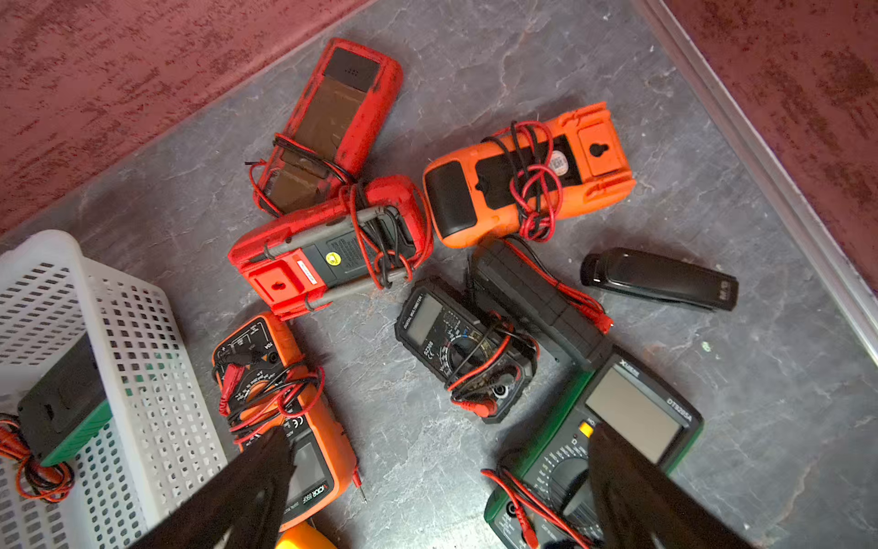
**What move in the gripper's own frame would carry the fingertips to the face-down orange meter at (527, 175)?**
2.9 in to the right, 1.6 in up and 7.5 in forward in the gripper frame.

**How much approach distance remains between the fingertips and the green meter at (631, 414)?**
Estimated 4.1 in.

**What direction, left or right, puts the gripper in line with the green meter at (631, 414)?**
Going by the photo, right.

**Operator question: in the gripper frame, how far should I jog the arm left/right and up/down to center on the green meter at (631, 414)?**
In the end effector's frame, pointing the fingers straight at the green meter at (631, 414) calls for a shift of 6.0 in to the right and 4.4 in down.

